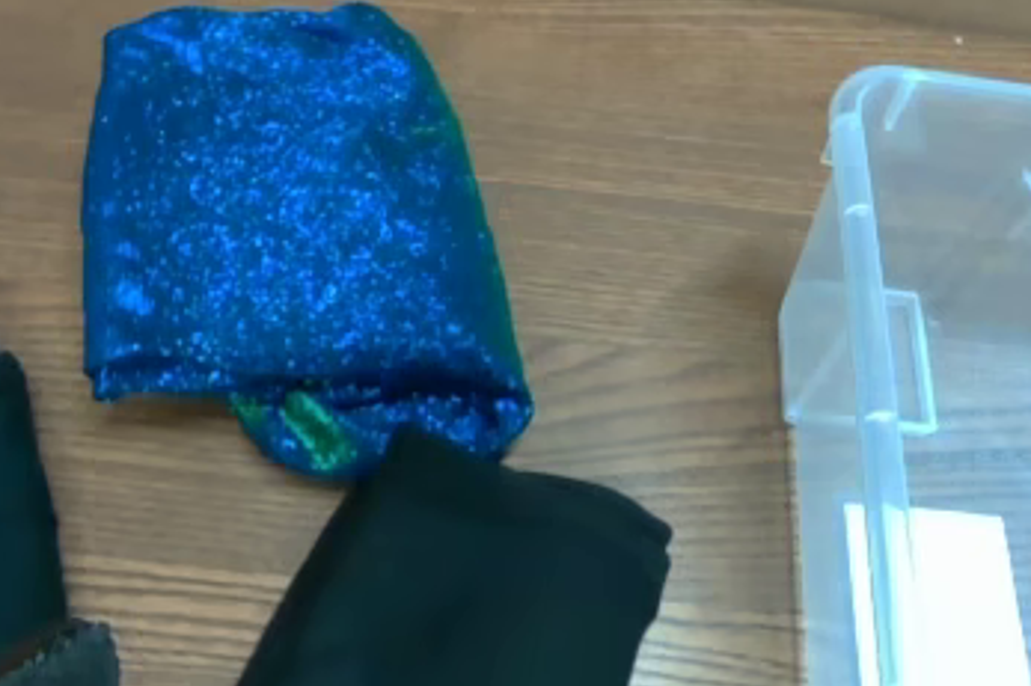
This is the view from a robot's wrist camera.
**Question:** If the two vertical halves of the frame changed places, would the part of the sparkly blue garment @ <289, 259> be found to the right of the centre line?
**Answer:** yes

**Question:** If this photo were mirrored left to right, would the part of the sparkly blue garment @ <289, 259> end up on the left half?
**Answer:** no

